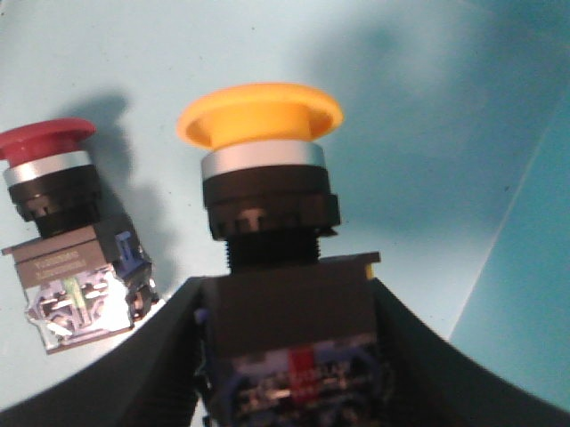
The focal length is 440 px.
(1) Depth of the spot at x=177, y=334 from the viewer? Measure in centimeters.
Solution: Around 8.5 centimeters.
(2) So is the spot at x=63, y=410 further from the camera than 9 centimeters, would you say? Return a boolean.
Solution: False
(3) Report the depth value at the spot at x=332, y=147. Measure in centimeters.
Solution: Approximately 18.2 centimeters.
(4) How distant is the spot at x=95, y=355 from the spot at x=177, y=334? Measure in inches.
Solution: About 5.3 inches, straight-line.
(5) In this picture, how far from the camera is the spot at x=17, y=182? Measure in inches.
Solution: Depth: 6.3 inches.
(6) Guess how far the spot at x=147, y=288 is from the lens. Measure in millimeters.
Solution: Somewhere near 173 millimeters.
